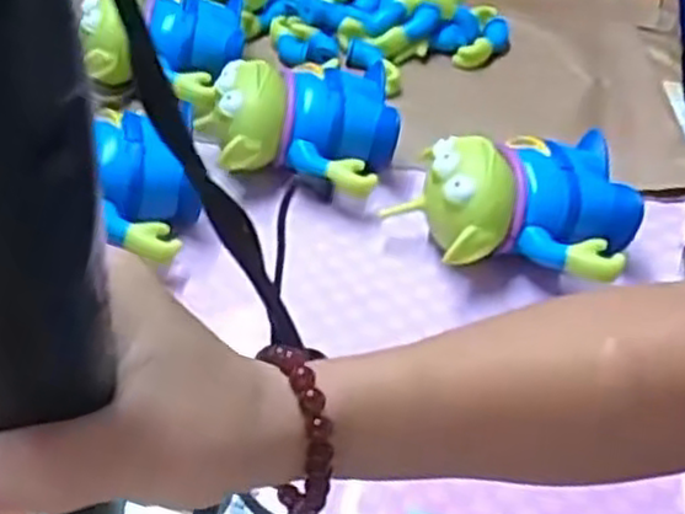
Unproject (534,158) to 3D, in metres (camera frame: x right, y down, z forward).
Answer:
(0.127, -0.065, 0.582)

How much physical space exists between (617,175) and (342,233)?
0.725 ft

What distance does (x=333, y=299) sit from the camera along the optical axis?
0.561 meters

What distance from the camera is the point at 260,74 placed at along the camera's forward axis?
0.635 meters

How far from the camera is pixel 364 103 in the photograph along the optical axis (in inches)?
24.88

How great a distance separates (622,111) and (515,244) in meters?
0.231

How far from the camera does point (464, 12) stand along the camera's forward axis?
794mm

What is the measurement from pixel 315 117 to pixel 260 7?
22.6 cm

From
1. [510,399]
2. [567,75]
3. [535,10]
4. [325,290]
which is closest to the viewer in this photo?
[510,399]

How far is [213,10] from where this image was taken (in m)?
0.720

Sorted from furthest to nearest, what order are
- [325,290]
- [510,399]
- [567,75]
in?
[567,75] > [325,290] > [510,399]

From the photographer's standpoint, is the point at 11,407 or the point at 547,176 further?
the point at 547,176

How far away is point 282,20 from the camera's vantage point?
792 millimetres

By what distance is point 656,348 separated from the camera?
29.8 centimetres

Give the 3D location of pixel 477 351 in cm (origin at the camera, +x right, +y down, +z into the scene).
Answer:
(4.4, 3.1, 28.6)

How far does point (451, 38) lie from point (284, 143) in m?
0.242

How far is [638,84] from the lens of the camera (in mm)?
756

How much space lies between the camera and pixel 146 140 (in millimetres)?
574

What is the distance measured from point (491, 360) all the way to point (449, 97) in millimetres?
485

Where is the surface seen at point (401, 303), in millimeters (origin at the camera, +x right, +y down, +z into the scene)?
(38, 30, 564)

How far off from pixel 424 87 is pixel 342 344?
288 mm

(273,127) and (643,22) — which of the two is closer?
(273,127)

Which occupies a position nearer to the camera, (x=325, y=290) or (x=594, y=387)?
(x=594, y=387)
